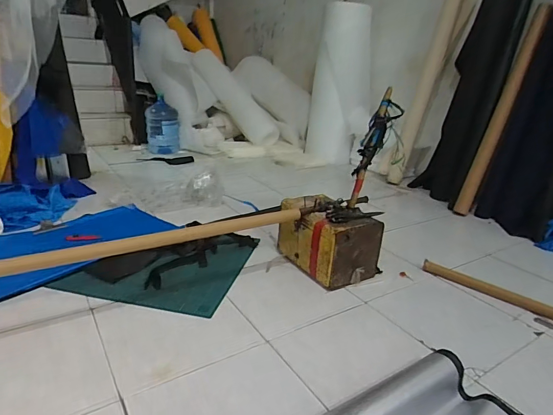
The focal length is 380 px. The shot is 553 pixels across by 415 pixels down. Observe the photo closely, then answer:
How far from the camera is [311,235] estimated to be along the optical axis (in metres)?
1.321

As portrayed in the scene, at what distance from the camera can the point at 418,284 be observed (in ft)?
4.670

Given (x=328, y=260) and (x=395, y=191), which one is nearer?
(x=328, y=260)

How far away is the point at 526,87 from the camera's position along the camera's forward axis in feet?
5.410

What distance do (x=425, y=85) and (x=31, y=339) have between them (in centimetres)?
221.3

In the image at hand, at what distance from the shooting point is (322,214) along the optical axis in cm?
132.4

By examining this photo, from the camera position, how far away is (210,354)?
100.7 cm

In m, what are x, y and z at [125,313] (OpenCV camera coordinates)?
(-0.447, 0.314, 1.126)

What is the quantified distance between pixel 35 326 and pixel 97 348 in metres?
0.234

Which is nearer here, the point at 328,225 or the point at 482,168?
the point at 328,225

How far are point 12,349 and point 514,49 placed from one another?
2.197 metres

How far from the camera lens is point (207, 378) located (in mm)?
930

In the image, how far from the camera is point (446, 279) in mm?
1376

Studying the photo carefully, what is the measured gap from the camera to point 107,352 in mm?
990

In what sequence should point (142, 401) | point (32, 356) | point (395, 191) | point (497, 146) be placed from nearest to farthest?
point (142, 401), point (32, 356), point (497, 146), point (395, 191)

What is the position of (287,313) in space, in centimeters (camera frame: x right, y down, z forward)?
(3.6, 33.5, 119.7)

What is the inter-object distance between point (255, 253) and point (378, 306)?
533mm

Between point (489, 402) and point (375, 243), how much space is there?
1.886 feet

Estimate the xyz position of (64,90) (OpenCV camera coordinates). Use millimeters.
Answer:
(-1145, -634, 2048)

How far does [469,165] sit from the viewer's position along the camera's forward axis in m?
1.827

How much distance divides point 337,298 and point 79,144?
1666mm

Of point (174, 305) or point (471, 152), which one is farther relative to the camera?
point (471, 152)

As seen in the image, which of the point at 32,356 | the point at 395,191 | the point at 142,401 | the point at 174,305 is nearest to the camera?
the point at 142,401
